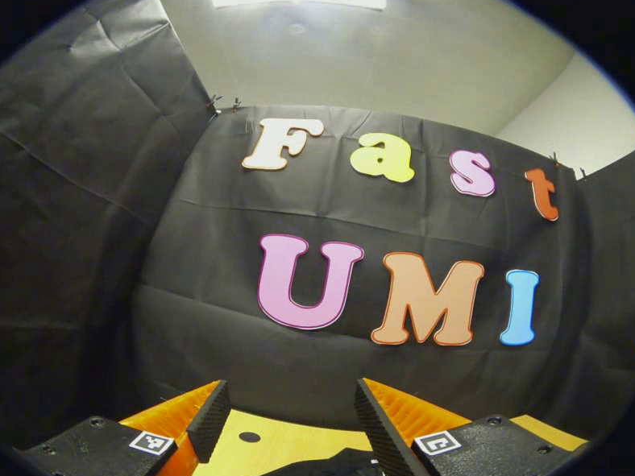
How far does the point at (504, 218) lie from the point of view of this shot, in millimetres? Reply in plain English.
Looking through the camera, the point at (504, 218) is about 734 millimetres away.
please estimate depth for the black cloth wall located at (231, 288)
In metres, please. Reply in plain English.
The z-distance from the camera to the black cloth wall located at (231, 288) is 0.694 metres.
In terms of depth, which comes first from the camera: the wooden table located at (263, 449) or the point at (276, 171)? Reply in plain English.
Between the point at (276, 171) and the wooden table located at (263, 449), the nearer to the camera turns out to be the wooden table located at (263, 449).
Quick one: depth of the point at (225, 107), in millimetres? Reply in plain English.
In camera coordinates, the point at (225, 107) has a depth of 1121 millimetres.
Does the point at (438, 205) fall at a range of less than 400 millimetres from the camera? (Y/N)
N.
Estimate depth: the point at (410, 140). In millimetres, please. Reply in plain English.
The distance between the lens and the point at (410, 140) is 886 millimetres.
